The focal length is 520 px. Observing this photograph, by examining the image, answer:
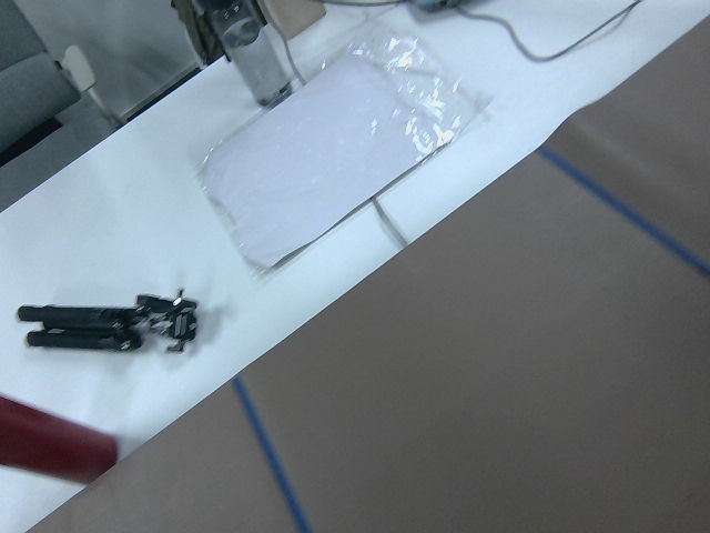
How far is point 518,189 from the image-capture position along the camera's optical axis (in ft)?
1.691

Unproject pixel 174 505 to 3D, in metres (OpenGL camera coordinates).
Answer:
(-0.158, -0.207, -0.451)

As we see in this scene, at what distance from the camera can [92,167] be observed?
0.821 m

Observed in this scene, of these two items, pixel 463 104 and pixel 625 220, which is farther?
pixel 463 104

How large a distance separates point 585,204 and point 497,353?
0.552 ft

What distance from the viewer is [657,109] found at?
506mm

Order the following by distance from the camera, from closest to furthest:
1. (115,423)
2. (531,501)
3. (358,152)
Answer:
1. (531,501)
2. (115,423)
3. (358,152)

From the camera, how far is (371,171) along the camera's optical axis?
2.156 ft

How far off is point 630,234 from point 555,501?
0.769 ft

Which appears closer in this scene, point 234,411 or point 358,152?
point 234,411

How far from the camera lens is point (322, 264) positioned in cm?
61.0

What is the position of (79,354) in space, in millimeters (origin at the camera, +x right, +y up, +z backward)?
(-332, -103, -620)

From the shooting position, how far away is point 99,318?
0.597 meters

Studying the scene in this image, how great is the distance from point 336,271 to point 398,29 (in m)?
0.434

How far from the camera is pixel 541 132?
2.039 feet

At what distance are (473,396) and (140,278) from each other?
45.7 centimetres

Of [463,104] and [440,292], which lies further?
[463,104]

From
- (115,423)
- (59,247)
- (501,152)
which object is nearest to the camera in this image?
(115,423)

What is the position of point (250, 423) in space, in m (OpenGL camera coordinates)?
(-0.095, -0.139, -0.468)

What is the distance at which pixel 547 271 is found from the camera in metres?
0.457

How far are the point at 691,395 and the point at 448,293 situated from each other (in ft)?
0.659

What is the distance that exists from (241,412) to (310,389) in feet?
0.225

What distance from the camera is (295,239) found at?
0.635 metres
